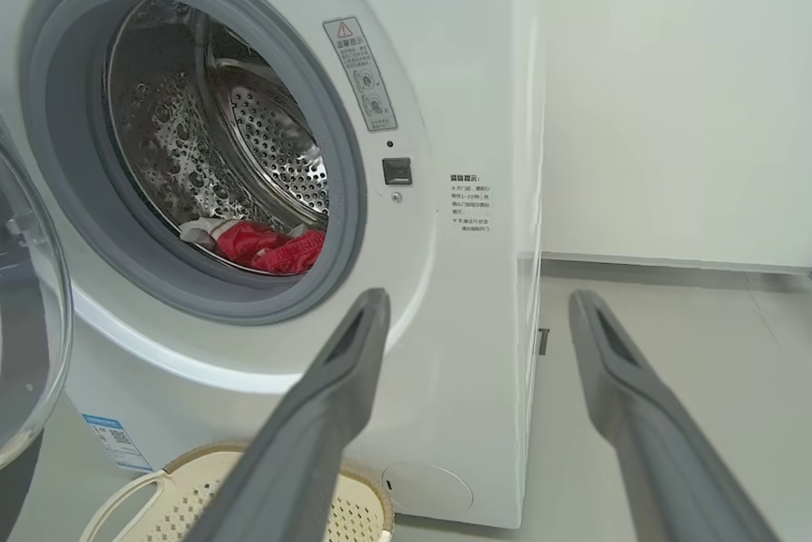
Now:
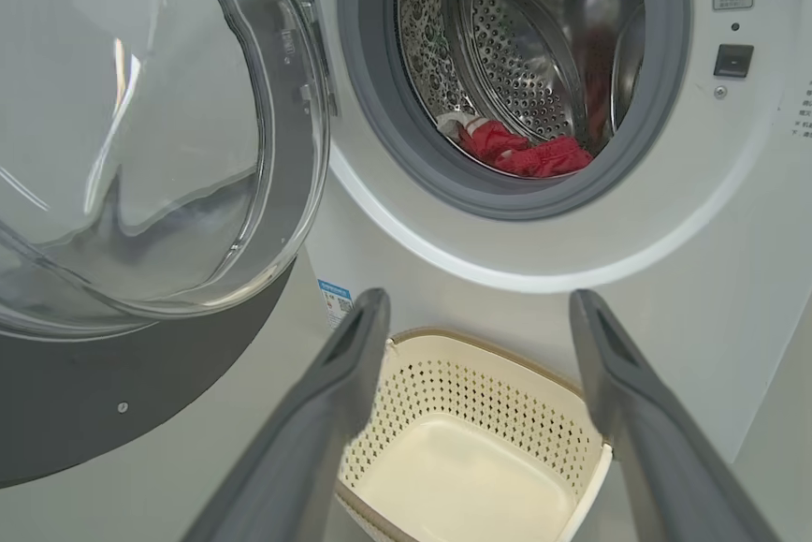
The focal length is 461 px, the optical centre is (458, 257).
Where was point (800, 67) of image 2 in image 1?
[443, 175]
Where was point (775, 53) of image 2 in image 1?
[425, 164]
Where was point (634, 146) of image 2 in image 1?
[344, 248]
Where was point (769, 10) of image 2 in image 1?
[410, 129]
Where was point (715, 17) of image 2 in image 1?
[372, 137]
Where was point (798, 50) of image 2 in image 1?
[435, 162]
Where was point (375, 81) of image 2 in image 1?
[92, 205]
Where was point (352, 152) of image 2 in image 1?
[89, 281]
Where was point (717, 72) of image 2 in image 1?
[389, 181]
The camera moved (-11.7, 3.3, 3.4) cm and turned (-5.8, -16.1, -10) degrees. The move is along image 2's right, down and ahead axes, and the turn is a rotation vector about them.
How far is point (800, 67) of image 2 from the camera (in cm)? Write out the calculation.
Match in image 1: (443, 175)
Lens distortion: too large to triangulate
Depth ≈ 27.1 cm
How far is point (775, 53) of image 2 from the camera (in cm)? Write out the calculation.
Match in image 1: (425, 164)
Lens distortion: too large to triangulate
Depth ≈ 28.3 cm
